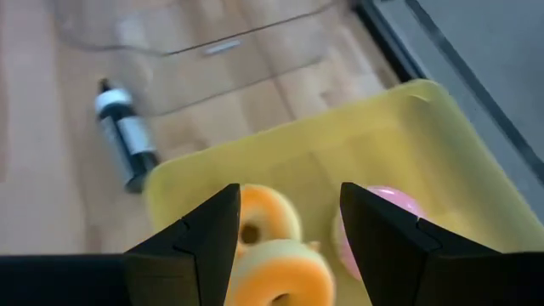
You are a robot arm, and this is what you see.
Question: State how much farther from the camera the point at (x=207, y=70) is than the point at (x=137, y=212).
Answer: 2.4 inches

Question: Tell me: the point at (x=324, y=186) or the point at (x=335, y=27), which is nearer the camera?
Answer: the point at (x=324, y=186)

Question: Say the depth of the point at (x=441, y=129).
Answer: 10.2 inches

